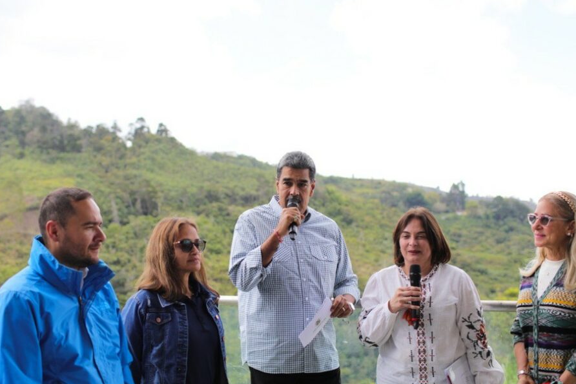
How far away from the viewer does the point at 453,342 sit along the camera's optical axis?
2.90 metres

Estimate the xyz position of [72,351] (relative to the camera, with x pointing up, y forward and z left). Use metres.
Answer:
(-0.60, 2.09, 0.81)

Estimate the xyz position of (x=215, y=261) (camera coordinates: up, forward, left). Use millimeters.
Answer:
(-1805, 14576, 1889)

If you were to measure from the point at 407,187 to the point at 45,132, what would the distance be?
44.0 ft

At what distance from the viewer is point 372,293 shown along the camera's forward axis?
3115mm

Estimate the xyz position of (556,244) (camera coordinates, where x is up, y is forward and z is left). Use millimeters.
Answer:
(-281, 3056, -1432)

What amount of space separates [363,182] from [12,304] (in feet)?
62.3

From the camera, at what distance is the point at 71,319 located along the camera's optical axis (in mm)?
2143

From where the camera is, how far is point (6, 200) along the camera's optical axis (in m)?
18.0

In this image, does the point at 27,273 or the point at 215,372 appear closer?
the point at 27,273

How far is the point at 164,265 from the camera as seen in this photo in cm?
278

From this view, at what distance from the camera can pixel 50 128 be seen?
20.9 m

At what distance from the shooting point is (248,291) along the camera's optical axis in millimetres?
3143

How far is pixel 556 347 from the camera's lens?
2.92 meters

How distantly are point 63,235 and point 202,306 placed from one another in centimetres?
90

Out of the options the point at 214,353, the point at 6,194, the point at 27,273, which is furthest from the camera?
the point at 6,194

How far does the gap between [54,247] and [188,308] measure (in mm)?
818

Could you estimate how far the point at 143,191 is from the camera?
63.6ft

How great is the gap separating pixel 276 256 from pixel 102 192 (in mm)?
17221

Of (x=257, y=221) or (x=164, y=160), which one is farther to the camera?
(x=164, y=160)

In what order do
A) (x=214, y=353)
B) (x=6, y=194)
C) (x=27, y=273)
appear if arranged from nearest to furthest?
(x=27, y=273), (x=214, y=353), (x=6, y=194)

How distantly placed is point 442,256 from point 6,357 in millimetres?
2135
